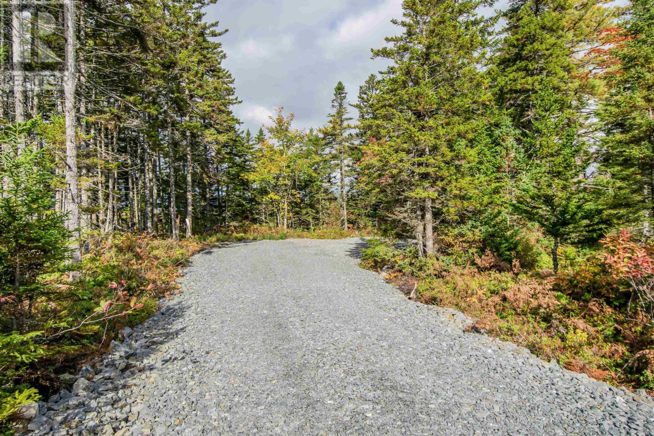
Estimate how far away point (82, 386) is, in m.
3.91
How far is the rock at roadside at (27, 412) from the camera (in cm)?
321.7
